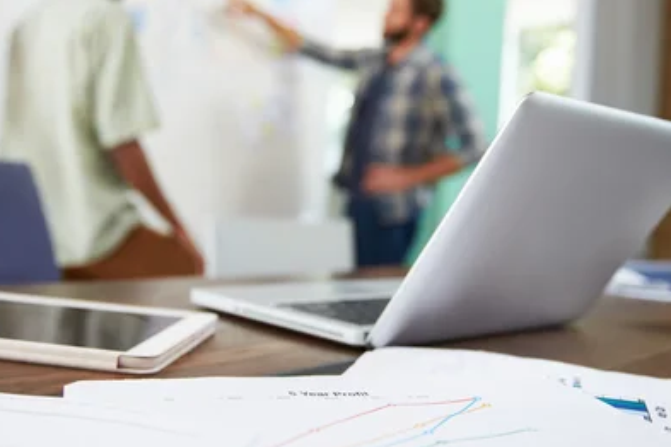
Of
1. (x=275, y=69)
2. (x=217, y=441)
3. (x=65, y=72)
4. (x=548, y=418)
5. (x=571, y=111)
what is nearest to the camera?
(x=217, y=441)

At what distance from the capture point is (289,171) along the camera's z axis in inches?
124

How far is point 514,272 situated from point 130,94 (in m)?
1.98

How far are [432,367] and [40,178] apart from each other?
6.32 feet

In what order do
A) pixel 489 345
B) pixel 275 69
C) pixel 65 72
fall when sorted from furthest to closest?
pixel 275 69 → pixel 65 72 → pixel 489 345

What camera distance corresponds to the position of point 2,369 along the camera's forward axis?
51 cm

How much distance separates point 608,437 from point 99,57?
2.23 metres

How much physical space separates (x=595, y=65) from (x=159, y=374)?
13.9 ft

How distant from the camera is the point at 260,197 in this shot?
299 centimetres

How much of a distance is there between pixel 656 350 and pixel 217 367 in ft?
1.53

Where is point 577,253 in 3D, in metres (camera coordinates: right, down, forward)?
(0.25, 0.03, 0.80)

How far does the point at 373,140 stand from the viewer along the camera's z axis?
321cm

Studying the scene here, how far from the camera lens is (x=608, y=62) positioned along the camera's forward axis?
14.2ft

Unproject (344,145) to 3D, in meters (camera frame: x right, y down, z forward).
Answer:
(0.04, -0.35, 3.35)

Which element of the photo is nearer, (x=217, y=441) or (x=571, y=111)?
(x=217, y=441)

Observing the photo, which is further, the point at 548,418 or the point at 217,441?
the point at 548,418

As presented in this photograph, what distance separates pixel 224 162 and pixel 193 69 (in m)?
0.37

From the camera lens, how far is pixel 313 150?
128 inches

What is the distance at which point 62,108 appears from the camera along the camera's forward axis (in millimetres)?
2261

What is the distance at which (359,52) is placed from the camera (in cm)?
326

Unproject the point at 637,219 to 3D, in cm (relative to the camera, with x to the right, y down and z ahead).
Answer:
(33, -1, 85)

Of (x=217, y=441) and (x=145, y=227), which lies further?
(x=145, y=227)

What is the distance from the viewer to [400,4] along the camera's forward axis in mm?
3170
